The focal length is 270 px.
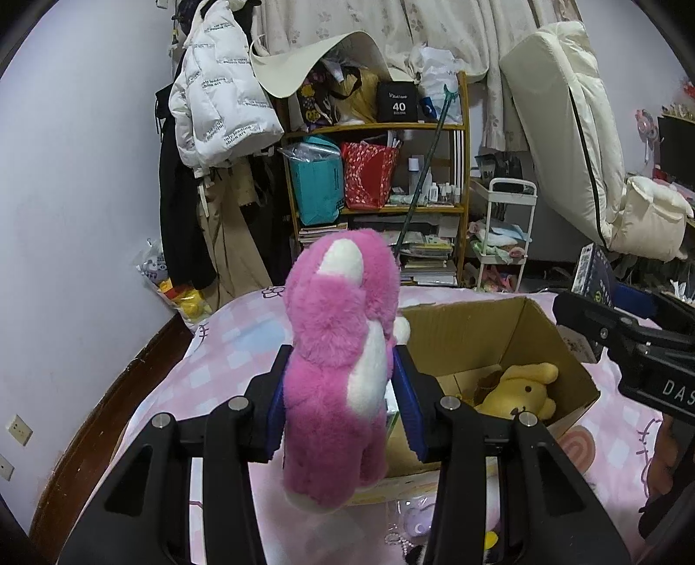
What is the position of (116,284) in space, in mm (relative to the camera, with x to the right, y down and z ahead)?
(-868, 7, 749)

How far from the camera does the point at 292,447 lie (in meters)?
0.076

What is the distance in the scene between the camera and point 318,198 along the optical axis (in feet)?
3.075

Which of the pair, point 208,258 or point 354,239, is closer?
point 354,239

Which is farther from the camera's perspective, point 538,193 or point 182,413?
point 538,193

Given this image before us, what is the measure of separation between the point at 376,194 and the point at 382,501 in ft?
3.107

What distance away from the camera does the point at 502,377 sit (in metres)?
0.219

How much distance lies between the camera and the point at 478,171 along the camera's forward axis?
0.935 metres

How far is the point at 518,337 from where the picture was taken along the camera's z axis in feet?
0.836

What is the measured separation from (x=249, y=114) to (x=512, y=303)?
2.369 ft

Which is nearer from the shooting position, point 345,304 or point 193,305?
point 345,304

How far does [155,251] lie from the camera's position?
87.0 centimetres

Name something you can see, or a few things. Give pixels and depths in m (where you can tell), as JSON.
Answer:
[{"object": "pink plush bear", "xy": [341, 369], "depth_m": 0.086}, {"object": "yellow plush dog", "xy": [519, 389], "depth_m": 0.192}, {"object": "open cardboard box", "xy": [578, 369]}, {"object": "pink checked bedspread", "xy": [225, 343], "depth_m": 0.403}]

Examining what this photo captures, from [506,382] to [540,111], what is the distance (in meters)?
0.951

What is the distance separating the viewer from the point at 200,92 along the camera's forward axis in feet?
1.724

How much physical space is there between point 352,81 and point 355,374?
1005 millimetres

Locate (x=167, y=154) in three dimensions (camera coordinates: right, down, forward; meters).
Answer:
(-0.630, -0.461, 0.723)

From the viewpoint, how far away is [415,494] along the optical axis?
16.4 cm
